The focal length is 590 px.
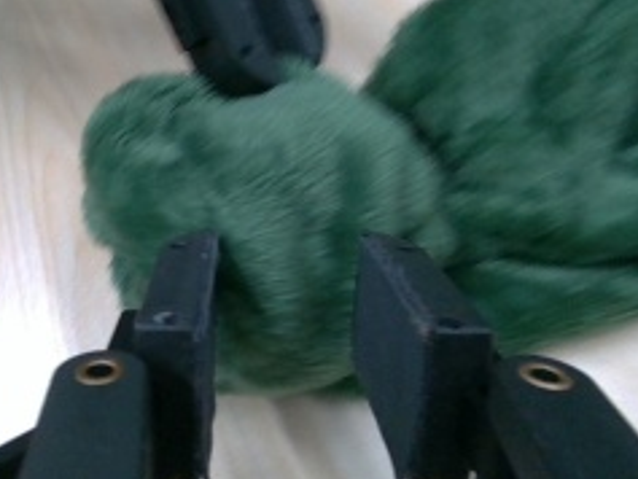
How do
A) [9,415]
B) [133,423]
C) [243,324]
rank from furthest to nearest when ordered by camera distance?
[9,415], [243,324], [133,423]

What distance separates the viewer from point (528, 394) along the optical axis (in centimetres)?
7.0

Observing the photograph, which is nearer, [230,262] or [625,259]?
[230,262]

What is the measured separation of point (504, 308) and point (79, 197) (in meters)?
0.14

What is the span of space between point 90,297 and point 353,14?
0.517 feet

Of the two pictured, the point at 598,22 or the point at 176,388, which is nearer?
the point at 176,388

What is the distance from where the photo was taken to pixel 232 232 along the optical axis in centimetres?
11.4

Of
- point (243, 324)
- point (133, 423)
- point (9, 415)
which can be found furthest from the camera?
point (9, 415)

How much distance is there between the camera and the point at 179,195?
0.401 ft

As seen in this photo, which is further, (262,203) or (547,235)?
(547,235)

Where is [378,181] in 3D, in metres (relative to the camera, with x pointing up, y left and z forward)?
(0.013, -0.013, 0.134)

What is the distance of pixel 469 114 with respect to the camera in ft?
0.51

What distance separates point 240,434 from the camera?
0.15 m

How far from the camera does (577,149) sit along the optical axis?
154mm

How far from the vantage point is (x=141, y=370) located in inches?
2.64

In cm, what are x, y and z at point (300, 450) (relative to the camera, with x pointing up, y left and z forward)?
(-5.2, 0.5, 14.6)

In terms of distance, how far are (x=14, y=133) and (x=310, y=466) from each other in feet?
0.53

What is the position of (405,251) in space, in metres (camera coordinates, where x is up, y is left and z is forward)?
(-0.002, -0.013, 0.094)

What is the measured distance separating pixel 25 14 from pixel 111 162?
181mm

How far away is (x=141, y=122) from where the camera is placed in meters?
0.12

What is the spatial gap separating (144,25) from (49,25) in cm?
4.5

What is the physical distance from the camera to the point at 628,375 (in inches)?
6.32

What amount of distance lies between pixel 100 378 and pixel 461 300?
4.7 cm
